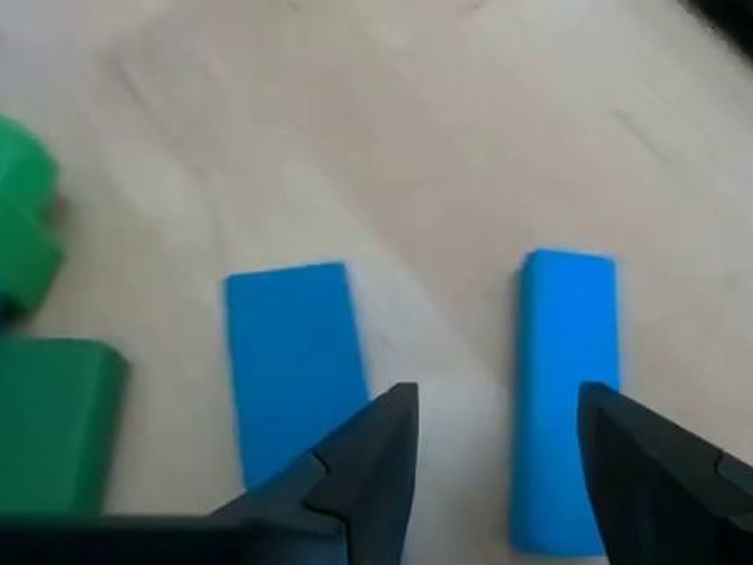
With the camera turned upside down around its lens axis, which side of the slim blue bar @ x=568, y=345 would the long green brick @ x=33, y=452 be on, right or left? right
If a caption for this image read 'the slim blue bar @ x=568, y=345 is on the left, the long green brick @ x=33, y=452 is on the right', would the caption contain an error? yes
